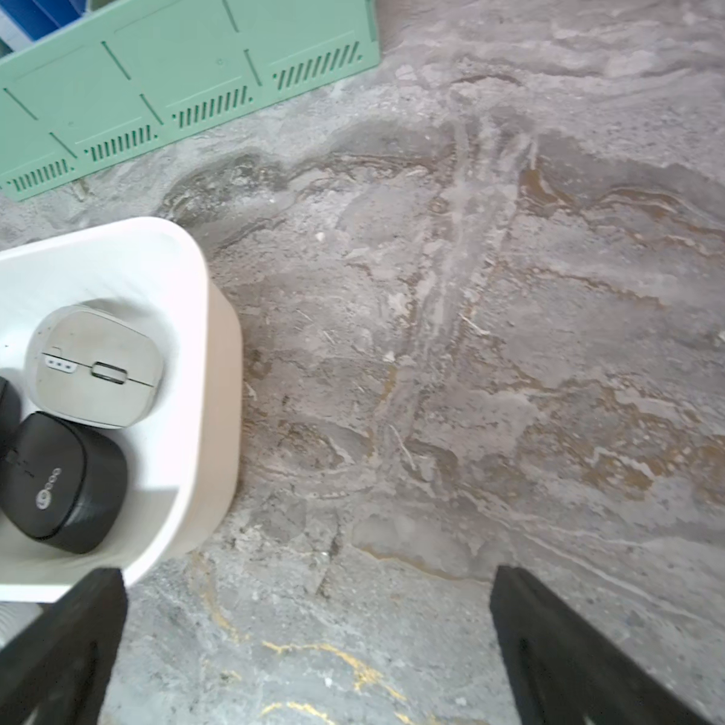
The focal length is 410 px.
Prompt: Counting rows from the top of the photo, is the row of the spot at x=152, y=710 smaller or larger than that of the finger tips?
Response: larger

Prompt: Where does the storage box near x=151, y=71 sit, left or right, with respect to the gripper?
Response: left

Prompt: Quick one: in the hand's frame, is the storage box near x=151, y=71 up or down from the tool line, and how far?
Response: 0.126 m up

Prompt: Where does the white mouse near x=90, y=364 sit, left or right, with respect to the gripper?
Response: left

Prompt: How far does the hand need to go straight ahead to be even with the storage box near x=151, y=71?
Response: about 0.256 m

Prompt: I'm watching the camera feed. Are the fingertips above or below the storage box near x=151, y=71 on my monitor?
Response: below

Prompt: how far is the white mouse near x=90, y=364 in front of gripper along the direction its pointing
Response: about 0.144 m

